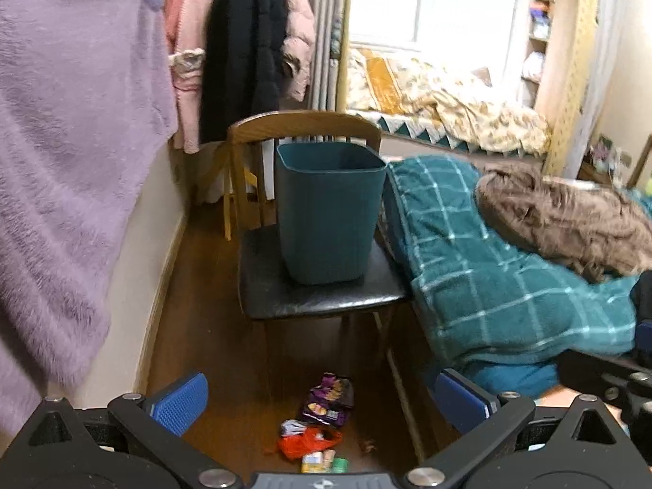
* **measured depth of the purple fleece (inches):** 14.1
* **range to the teal bin (inches):** 25.6
* **the teal bin width, estimated (inches):** 8.3
* **Distance (the teal bin near (329, 185), the purple fleece near (60, 108)) (inches):** 19.4
